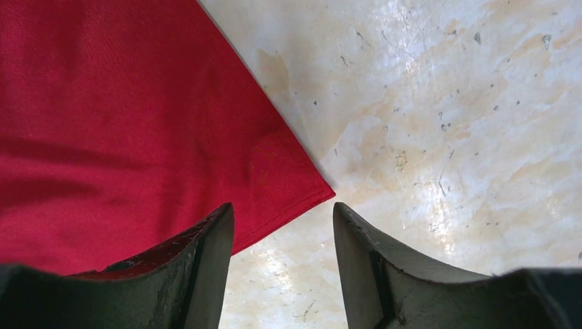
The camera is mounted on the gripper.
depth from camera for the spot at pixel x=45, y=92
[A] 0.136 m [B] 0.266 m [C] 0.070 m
[A]
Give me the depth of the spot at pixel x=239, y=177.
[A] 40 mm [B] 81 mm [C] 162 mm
[C]
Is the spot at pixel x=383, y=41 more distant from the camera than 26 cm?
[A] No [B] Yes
[A]
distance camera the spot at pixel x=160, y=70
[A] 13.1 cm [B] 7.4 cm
[A]
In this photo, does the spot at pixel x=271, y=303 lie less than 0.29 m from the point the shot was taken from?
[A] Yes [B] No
[A]
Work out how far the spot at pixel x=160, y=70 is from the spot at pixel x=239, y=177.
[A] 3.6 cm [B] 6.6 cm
[B]
